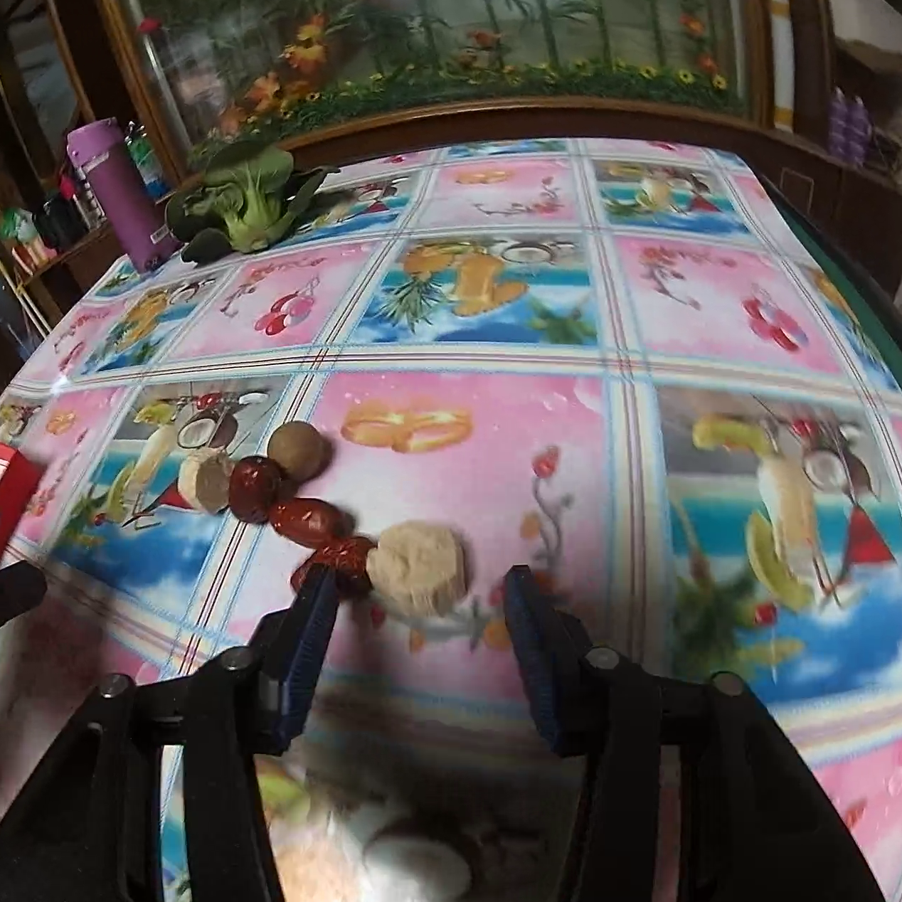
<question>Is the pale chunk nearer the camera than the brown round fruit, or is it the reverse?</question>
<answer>pale chunk</answer>
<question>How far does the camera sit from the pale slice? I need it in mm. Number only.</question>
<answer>151</answer>
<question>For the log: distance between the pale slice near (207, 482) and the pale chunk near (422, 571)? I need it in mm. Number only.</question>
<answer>89</answer>
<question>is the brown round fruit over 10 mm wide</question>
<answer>Yep.</answer>
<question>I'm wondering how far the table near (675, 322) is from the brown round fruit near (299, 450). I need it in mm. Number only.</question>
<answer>179</answer>
